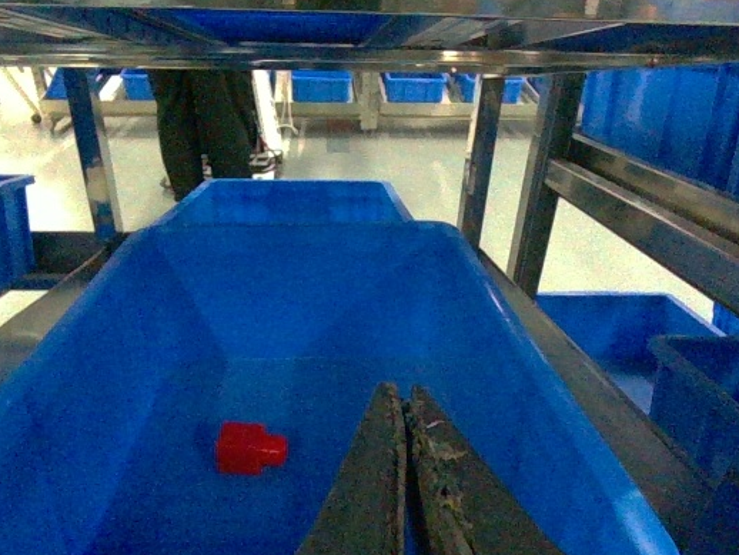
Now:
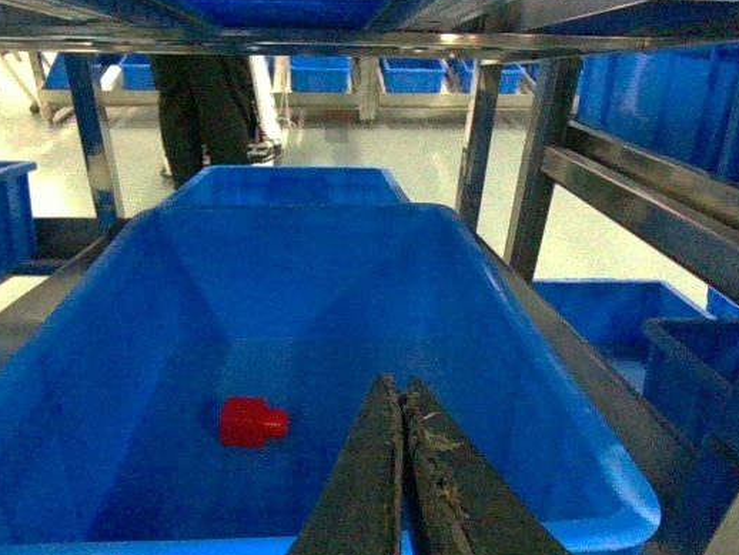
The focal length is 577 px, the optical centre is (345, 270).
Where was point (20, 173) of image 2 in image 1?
[18, 187]
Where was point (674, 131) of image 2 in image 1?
[679, 146]
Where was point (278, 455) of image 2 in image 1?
[277, 483]
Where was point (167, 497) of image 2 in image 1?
[162, 528]
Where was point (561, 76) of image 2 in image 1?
[565, 90]
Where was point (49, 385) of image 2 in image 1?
[37, 417]
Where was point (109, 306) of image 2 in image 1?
[102, 329]
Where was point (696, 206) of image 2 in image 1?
[702, 222]
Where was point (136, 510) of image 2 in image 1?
[129, 542]
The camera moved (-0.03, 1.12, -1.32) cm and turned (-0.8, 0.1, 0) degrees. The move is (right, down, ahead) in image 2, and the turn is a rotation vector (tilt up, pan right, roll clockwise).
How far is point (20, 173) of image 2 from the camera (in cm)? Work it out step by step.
In image 1: (18, 187)
Lens distortion: small
Without the rotation = (18, 187) rotated by (0.8, -0.1, 0) degrees = (16, 179)
Shift in y = 179 - 173 = 6 px, too small to triangulate
Depth by eye ≈ 99.4 cm
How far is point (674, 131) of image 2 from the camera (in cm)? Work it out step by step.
In image 1: (679, 146)
Lens distortion: small
Without the rotation = (679, 146) rotated by (0.8, -0.1, 0) degrees = (679, 138)
Shift in y = 138 - 131 = 7 px, too small to triangulate
Depth by eye ≈ 73.3 cm
